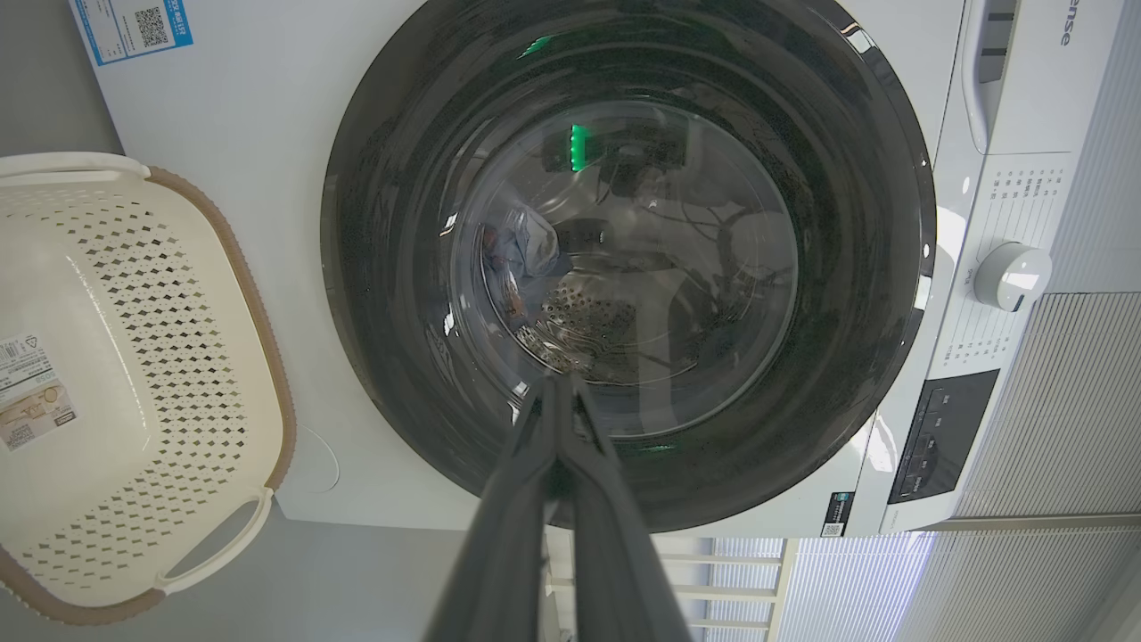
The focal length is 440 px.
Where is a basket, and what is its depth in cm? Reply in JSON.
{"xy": [117, 358], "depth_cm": 36.6}
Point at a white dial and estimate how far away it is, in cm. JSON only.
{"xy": [1013, 276], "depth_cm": 31.6}
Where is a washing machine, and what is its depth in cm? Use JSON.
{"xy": [249, 133], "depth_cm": 33.7}
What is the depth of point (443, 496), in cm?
47.2
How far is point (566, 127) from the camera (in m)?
0.32
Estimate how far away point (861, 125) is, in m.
0.26
